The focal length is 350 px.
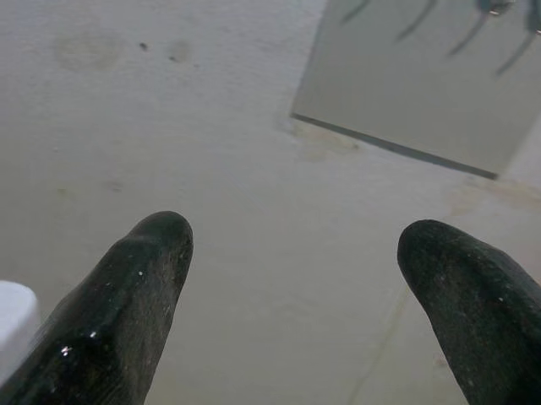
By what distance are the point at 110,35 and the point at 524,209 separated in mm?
558

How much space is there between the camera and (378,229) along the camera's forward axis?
47.7 cm

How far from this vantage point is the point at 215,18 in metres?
0.355

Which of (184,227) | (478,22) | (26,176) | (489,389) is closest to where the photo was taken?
(489,389)

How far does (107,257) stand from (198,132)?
1.169 feet

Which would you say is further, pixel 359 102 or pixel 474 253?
pixel 359 102

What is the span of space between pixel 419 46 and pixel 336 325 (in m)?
0.417

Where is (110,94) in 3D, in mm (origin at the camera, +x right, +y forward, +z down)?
(-186, 389, -122)

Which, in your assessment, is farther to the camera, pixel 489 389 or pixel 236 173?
pixel 236 173

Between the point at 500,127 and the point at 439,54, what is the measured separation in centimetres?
12.3

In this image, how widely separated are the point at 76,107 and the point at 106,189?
0.346 ft

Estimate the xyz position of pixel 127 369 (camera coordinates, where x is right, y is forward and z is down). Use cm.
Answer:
(-2.7, 6.3, 3.1)

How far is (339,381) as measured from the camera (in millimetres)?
621

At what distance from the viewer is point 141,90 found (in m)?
0.387

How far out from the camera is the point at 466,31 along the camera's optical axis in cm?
36.1

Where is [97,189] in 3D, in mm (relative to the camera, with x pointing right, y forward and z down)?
(-228, 443, -16)

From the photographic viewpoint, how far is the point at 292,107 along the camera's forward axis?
39.8 cm

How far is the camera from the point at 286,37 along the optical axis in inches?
14.34

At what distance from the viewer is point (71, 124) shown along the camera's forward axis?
15.92 inches

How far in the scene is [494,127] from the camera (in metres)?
0.411

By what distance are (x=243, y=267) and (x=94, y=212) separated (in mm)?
216

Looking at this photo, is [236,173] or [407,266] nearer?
[407,266]

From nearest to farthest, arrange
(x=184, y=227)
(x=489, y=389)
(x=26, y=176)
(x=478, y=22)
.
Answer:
(x=489, y=389)
(x=184, y=227)
(x=478, y=22)
(x=26, y=176)
